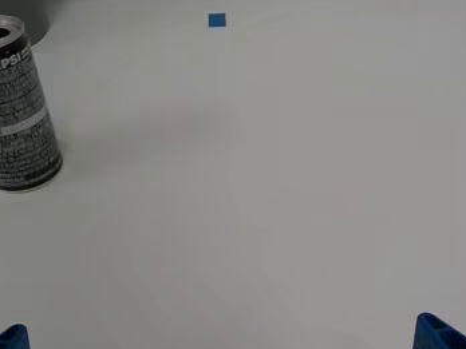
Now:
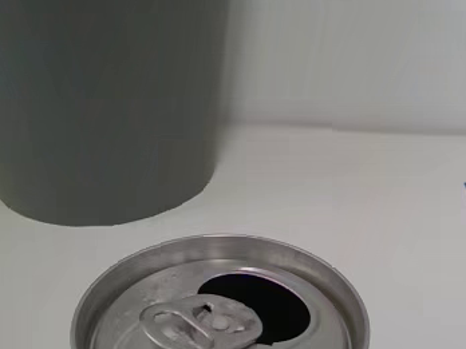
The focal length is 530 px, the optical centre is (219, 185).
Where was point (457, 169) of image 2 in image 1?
[204, 7]
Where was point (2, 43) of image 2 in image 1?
out of view
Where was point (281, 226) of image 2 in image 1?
[87, 51]
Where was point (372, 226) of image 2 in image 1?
[142, 44]
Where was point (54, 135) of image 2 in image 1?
out of view
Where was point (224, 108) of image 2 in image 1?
out of view
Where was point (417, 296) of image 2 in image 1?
[156, 71]
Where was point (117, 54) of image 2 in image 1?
out of view
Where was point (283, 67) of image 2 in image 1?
out of view
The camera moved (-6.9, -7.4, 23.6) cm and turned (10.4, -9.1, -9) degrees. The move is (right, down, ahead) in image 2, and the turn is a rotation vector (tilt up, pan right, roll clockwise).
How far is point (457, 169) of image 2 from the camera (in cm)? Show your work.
In image 1: (204, 7)
Lens distortion: small
Corrected for the turn = (204, 7) rotated by (-10.4, 9.1, 9) degrees = (307, 114)
Shift in x = 307 - 457 = -150 px
Pixels from centre = 307 - 219 = 88 px
Depth = (focal length * move right - pixels from centre * move ahead) / shift = (530 * (-6.9) - 88 * 23.6) / (-150) = (-3657 - 2076.8) / (-150) = -5733.8 / (-150) = 38.2 cm
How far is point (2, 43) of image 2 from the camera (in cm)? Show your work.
In image 1: out of view, so can't triangulate
Depth ~ 26.6 cm
